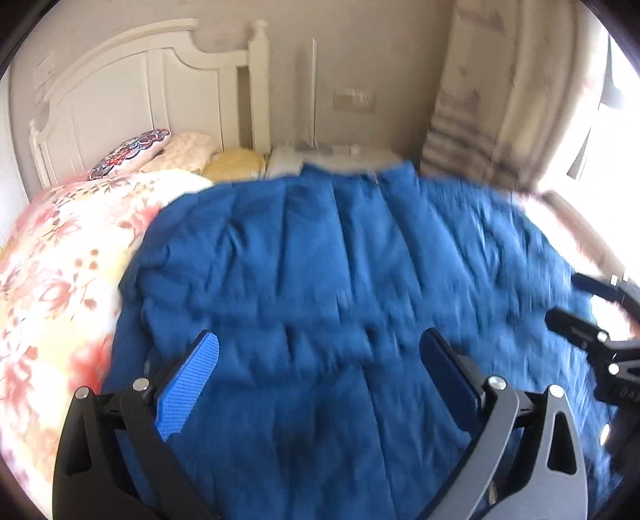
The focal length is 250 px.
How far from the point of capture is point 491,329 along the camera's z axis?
0.16 meters

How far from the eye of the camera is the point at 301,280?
0.16 metres

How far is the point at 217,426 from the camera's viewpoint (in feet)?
0.36

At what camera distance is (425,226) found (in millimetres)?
199

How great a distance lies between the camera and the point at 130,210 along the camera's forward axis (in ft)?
0.82

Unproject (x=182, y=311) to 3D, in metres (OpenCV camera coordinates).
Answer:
(-0.086, 0.031, 0.136)

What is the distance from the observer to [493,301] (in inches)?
6.39

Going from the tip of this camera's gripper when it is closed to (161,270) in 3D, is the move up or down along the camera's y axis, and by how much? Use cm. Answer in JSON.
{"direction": "up", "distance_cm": 2.9}

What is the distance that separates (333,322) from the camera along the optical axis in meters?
0.14

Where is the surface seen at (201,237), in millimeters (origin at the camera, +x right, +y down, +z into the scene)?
(-86, -19, 166)

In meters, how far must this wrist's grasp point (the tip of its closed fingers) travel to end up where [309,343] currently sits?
0.01

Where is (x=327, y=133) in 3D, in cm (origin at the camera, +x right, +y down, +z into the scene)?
(3.7, -54.3, 93.7)

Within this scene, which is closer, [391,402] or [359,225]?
[391,402]

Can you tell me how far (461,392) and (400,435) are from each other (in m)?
0.07

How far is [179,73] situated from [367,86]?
768 millimetres

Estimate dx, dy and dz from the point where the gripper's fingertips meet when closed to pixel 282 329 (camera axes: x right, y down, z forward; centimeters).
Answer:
(-2.1, 0.4, 1.0)

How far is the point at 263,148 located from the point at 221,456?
39.97 inches

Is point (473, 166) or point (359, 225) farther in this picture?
point (473, 166)

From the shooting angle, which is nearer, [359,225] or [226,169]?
[359,225]

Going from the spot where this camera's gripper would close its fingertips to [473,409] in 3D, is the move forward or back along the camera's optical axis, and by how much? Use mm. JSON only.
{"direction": "back", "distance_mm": 74}

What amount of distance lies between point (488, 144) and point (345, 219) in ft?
2.37

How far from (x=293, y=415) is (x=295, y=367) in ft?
0.09

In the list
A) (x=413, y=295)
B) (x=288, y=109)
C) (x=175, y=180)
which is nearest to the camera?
(x=413, y=295)

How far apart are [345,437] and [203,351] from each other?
87 mm

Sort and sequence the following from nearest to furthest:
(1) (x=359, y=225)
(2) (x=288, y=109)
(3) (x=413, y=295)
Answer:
1. (3) (x=413, y=295)
2. (1) (x=359, y=225)
3. (2) (x=288, y=109)

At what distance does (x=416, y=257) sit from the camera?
178 millimetres

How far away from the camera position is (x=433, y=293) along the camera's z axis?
0.521 feet
